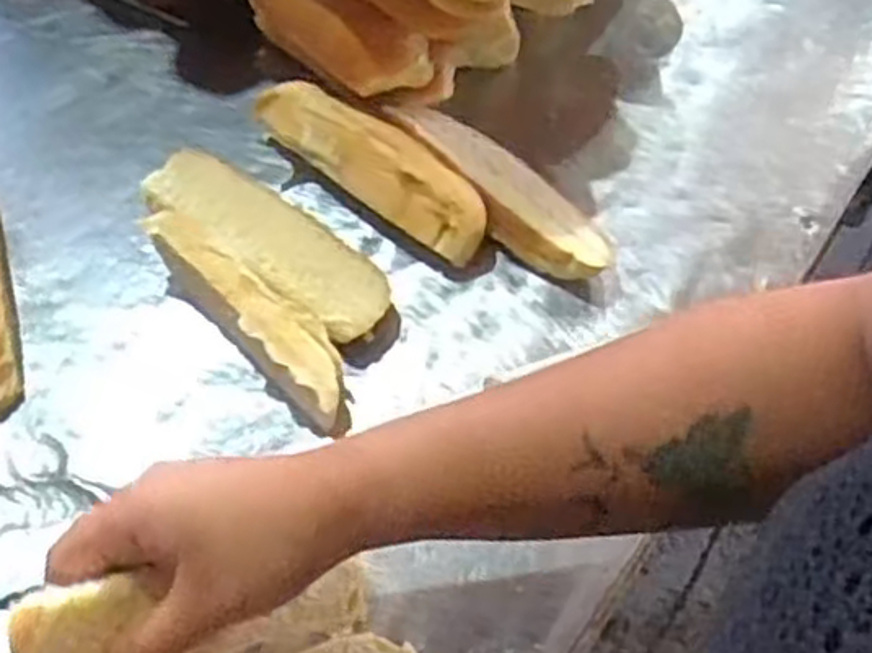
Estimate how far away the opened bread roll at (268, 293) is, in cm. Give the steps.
Endpoints: (142, 188), (350, 413)
Physical size ≈ 15.6 cm
Size in the image = √((350 - 142)² + (413 - 188)²) = 306 px
Focal length ≈ 1050 px
Distance = focal length · physical size / size in the image = 1050 · 15.6 / 306 = 53.5 cm
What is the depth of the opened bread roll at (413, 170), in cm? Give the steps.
Endpoints: (277, 84), (593, 281)
Physical size ≈ 20.4 cm
Size in the image = √((593 - 277)² + (281 - 84)²) = 372 px
Distance = focal length · physical size / size in the image = 1050 · 20.4 / 372 = 57.6 cm
